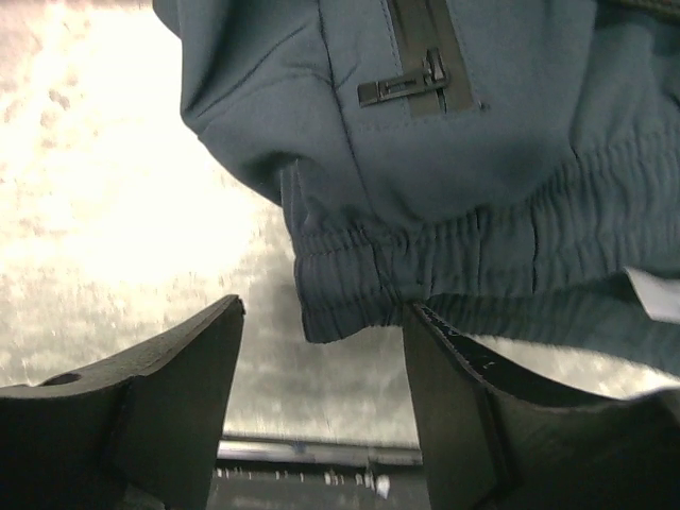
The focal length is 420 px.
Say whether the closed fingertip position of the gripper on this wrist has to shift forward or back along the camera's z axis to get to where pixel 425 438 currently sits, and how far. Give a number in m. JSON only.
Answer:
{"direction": "back", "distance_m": 0.039}

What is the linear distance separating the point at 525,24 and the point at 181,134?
126 millimetres

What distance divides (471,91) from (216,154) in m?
0.086

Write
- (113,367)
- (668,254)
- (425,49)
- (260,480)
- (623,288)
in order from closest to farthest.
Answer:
(113,367) → (425,49) → (668,254) → (623,288) → (260,480)

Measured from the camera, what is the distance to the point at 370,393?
0.639 ft

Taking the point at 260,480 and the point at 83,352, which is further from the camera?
the point at 260,480

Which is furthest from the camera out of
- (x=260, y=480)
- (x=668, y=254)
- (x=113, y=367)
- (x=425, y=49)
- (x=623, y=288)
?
(x=260, y=480)

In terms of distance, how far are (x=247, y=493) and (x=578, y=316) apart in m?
0.177

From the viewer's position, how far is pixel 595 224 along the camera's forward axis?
0.144m

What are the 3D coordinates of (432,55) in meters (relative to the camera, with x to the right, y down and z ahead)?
(0.029, -0.062, 0.127)

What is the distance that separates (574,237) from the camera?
5.70 inches

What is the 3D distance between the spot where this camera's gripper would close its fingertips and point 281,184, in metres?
0.046

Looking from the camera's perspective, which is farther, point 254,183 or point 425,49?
point 254,183

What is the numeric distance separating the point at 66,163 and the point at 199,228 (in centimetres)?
5.6

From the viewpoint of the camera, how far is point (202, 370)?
106 mm

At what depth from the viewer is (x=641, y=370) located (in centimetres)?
19.5

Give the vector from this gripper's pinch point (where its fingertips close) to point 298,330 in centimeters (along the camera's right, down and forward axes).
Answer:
(-1.2, 1.5, 3.5)

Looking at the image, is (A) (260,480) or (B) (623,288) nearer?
(B) (623,288)

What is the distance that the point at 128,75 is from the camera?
15.4 cm

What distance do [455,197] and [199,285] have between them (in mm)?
111

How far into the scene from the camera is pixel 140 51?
0.152 meters

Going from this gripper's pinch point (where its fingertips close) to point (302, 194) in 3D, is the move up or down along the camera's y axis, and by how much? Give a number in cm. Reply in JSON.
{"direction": "up", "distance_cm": 3.9}

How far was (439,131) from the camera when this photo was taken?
12.9 cm

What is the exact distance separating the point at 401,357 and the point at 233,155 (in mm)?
114

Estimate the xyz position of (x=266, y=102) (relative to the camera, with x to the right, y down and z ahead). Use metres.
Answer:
(-0.023, -0.049, 0.131)

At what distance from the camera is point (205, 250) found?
0.568 ft

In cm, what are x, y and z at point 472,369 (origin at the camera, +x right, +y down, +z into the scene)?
(2.7, 2.3, 8.4)
